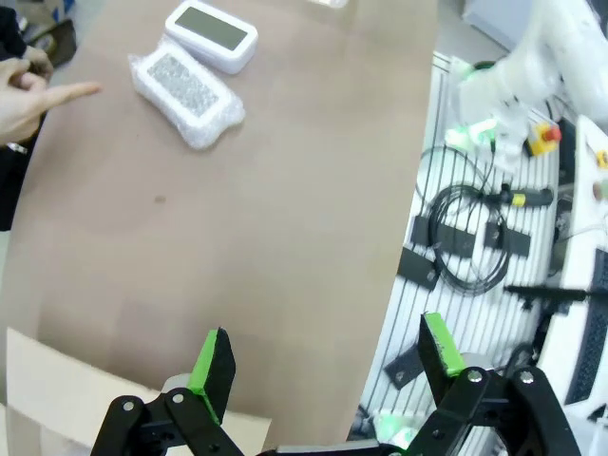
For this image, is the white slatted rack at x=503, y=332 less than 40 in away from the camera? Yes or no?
yes
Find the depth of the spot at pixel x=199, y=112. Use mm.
I'd say 412 mm.
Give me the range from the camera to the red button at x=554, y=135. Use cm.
Roughly 66.2 cm from the viewpoint.
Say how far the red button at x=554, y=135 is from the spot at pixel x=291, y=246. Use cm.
Roughly 70.6 cm in a straight line.
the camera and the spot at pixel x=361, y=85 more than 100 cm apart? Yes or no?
no
